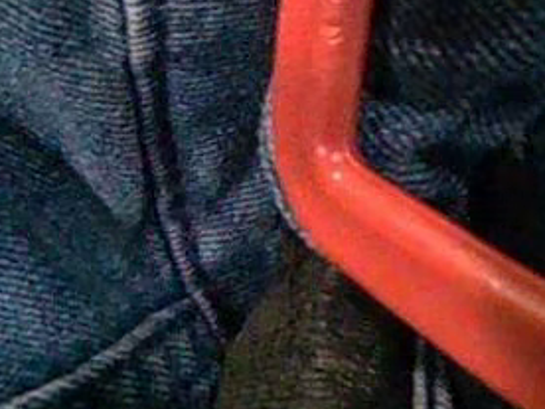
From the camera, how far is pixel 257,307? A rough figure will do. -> 3 inches
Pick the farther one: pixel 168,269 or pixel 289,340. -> pixel 168,269
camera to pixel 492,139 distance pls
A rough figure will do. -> 3 inches
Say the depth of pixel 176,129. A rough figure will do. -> 3 inches
